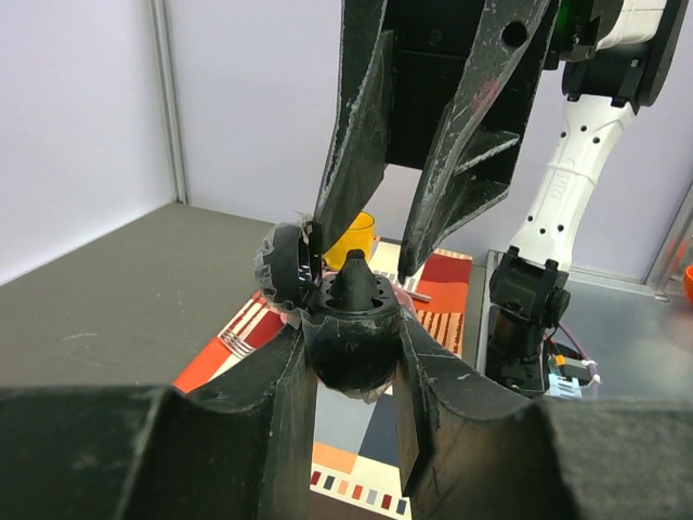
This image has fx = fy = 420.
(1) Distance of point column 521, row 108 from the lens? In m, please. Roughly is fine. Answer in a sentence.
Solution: Point column 521, row 108 sits 0.16 metres from the camera.
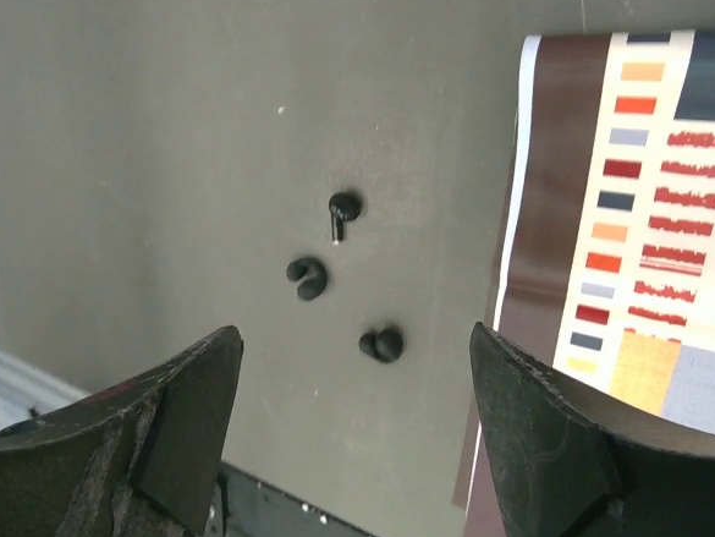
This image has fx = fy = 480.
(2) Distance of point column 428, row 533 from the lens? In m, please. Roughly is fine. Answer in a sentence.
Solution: Point column 428, row 533 sits 0.32 metres from the camera.
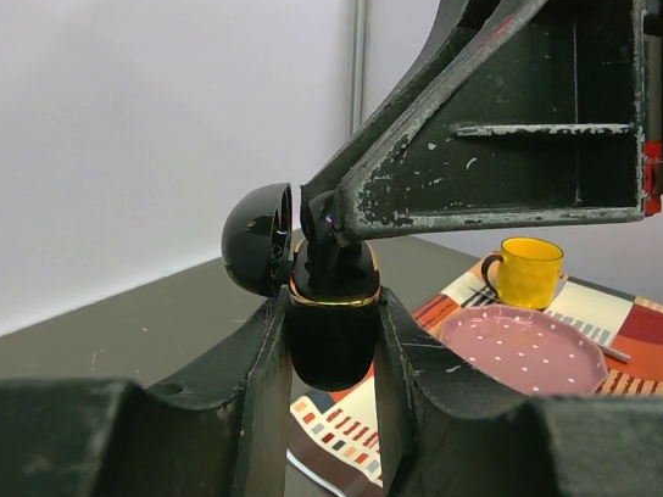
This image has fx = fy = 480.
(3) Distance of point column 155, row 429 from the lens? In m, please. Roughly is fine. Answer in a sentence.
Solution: Point column 155, row 429 sits 0.04 metres from the camera.
